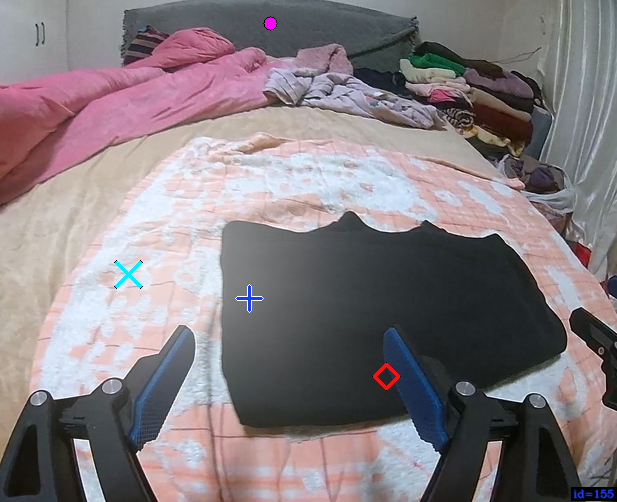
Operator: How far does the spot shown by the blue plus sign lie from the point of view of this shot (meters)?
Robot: That's 0.255m.
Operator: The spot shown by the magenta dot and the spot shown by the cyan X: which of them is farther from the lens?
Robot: The spot shown by the magenta dot.
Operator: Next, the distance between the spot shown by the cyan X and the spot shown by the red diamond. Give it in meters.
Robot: Close to 0.287m.
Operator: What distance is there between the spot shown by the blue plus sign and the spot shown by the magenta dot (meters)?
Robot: It comes to 1.995m.
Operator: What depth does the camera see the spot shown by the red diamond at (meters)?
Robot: Roughly 0.216m from the viewpoint.
